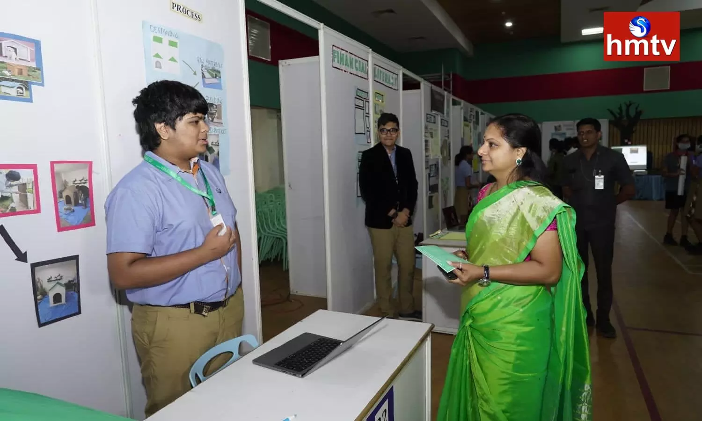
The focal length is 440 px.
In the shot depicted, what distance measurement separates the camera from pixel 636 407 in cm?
232

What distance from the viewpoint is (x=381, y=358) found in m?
1.38

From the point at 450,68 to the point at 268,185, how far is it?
6.38 meters

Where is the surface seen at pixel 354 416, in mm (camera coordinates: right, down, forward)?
(7, 502, 1077)

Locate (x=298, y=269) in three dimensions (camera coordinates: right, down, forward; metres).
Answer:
(-0.52, 0.58, 4.32)

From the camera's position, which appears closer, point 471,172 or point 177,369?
point 177,369

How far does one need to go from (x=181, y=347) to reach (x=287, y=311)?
98.7 inches

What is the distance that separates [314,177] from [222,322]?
2.73m

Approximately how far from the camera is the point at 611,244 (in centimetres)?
310

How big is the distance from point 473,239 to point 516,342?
40 cm

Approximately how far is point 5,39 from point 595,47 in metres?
12.6

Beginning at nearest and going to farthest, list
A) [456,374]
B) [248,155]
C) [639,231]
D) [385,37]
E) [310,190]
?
1. [456,374]
2. [248,155]
3. [310,190]
4. [639,231]
5. [385,37]

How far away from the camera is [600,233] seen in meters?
3.10

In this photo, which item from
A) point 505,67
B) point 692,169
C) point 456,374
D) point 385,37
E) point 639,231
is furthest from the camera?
point 505,67

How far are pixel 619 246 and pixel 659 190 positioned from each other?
22.0ft

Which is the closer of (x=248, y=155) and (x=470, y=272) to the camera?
(x=470, y=272)

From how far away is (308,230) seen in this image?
168 inches

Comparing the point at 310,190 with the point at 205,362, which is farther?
the point at 310,190

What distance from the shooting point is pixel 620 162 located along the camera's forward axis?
309 cm

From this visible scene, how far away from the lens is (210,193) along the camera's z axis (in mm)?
1562

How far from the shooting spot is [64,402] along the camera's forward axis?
825 mm

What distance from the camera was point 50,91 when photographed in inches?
53.7

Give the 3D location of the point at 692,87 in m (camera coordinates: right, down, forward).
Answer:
(8.32, -2.99, 10.75)
